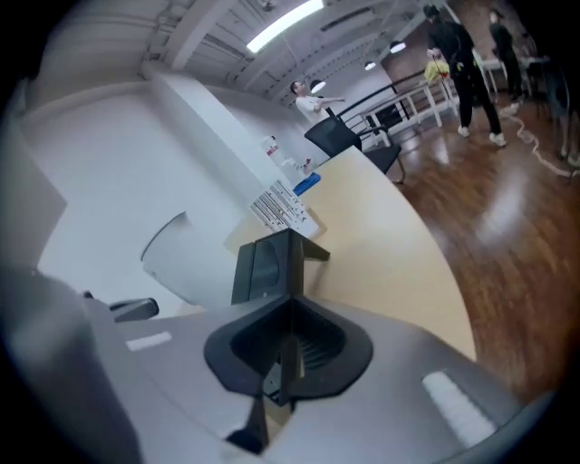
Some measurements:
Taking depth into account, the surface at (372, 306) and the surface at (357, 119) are 379.1cm apart.
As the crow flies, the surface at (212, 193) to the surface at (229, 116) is 94.6cm.
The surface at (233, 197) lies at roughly 118.0cm from the camera.
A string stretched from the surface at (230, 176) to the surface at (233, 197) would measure 19.7cm.
